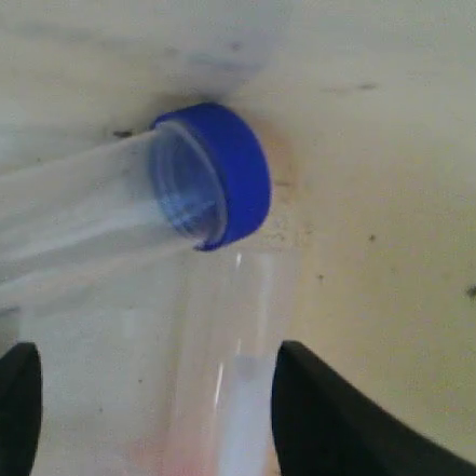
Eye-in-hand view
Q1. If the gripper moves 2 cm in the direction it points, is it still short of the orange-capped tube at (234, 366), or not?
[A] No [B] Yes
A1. B

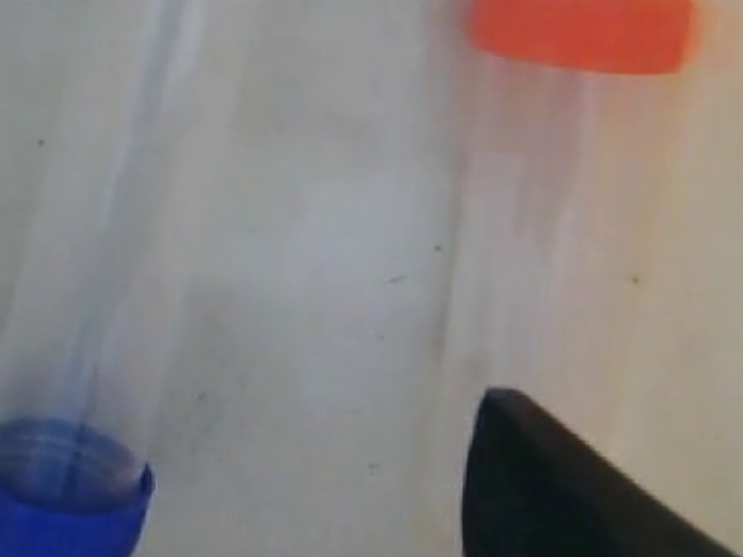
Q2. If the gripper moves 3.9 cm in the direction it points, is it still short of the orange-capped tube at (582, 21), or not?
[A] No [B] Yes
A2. B

